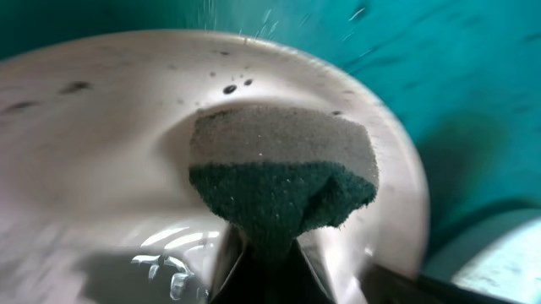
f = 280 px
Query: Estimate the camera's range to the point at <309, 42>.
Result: Its depth is about 9.9 centimeters.
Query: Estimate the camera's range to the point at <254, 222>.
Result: Its depth is about 7.1 centimeters.
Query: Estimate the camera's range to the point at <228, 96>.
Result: Its depth is about 9.1 centimeters.
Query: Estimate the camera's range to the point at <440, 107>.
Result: Its depth is about 13.1 centimeters.
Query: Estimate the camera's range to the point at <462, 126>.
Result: Its depth is about 14.0 centimeters.
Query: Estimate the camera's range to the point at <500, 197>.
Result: Its depth is about 17.2 centimeters.
